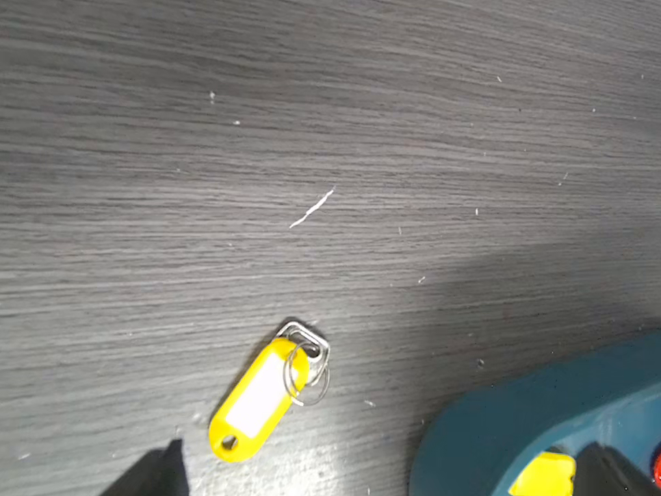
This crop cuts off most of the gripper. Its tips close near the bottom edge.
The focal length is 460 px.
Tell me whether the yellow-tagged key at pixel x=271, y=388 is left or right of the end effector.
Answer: left
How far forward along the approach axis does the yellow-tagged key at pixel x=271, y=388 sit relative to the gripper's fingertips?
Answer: 2.9 inches
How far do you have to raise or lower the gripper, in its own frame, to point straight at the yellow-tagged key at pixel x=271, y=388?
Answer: down by 2.0 inches
